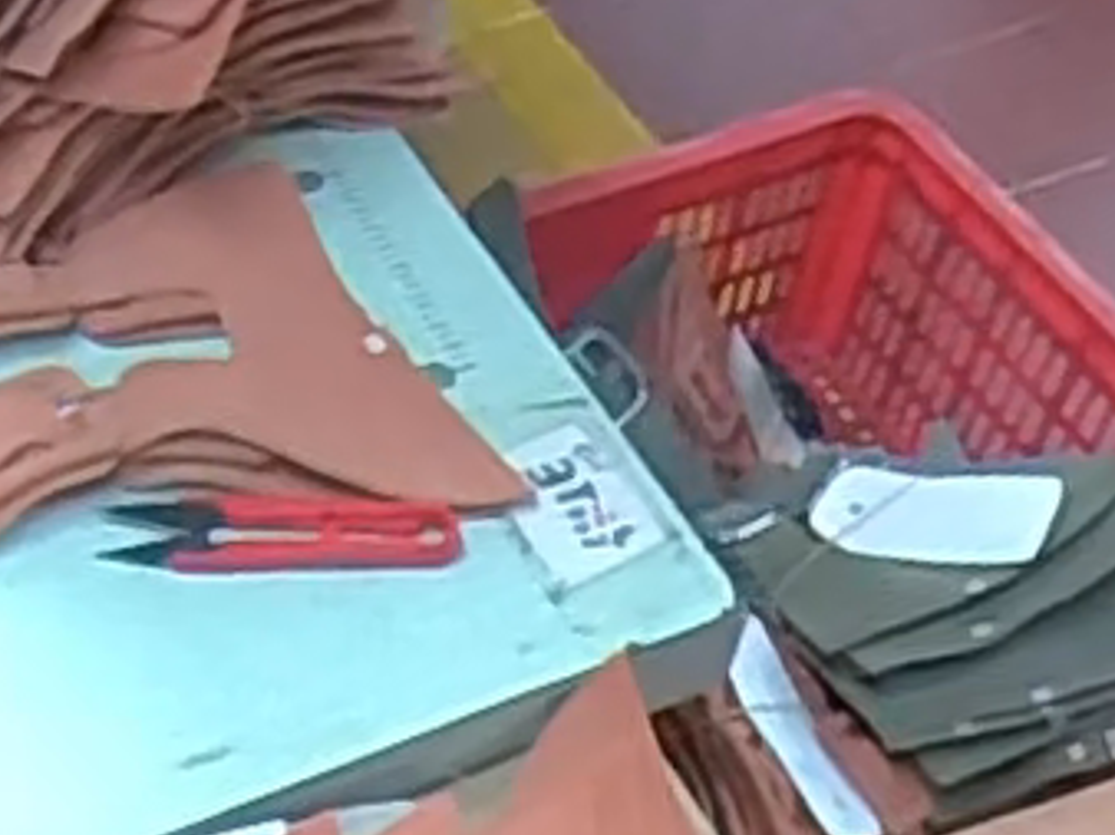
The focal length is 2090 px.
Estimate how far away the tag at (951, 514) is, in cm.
89.9
